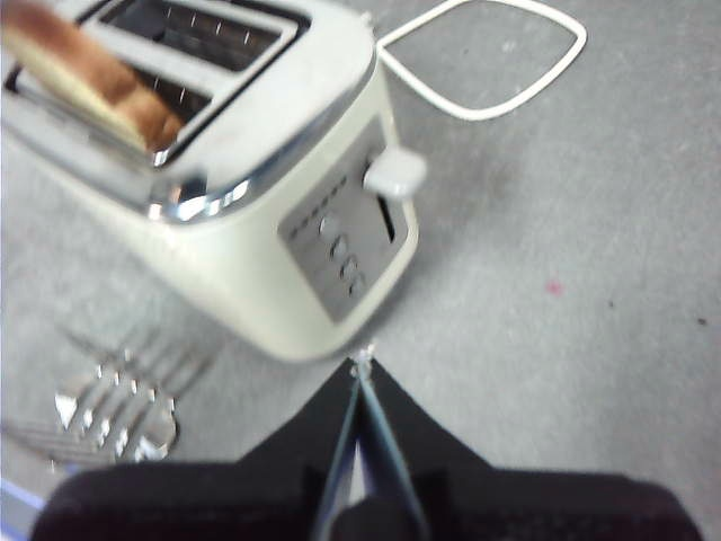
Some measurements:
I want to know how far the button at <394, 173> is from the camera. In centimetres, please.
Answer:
25.8 cm
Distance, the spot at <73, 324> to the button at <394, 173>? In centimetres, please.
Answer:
32.7 cm
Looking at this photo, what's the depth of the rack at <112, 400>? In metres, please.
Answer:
0.383 m
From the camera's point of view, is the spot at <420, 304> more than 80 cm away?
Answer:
no
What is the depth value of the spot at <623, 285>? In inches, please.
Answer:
13.6 in
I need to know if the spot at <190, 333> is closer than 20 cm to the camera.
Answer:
no
